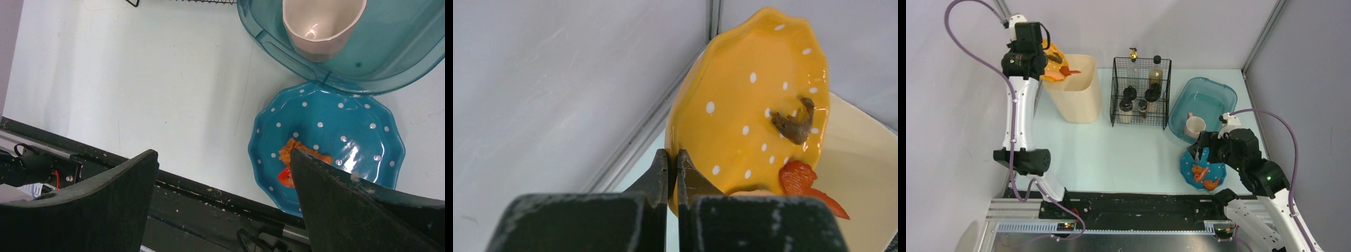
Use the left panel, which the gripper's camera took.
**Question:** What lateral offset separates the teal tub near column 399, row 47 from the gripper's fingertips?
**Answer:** right by 0.24m

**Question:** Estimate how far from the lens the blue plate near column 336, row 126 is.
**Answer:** 0.32m

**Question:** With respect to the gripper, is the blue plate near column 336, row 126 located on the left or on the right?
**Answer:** right

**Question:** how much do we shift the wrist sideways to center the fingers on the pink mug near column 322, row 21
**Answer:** right by 0.14m

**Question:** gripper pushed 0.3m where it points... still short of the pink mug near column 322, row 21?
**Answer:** no

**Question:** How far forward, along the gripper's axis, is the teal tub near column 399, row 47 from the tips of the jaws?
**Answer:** 0.19m

